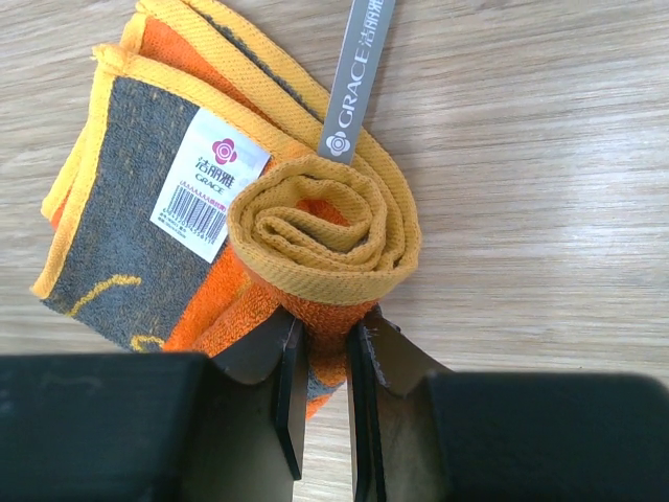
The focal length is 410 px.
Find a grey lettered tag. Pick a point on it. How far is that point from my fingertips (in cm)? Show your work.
Where the fingertips would meet: at (328, 300), depth ≈ 14.9 cm
Grey lettered tag: at (370, 16), depth ≈ 12.5 cm
Ahead = object depth - fingertip depth = 12.5 - 14.9 = -2.4 cm
Right of the fingertips ≈ 1.3 cm
Down from the fingertips ≈ -9.0 cm
Distance = √(ahead² + right² + down²) = √((-2.4)² + 1.3² + (-9.0)²) = 9.4 cm
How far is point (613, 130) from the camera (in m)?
0.124
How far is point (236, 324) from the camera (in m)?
0.146
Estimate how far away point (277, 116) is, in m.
0.142
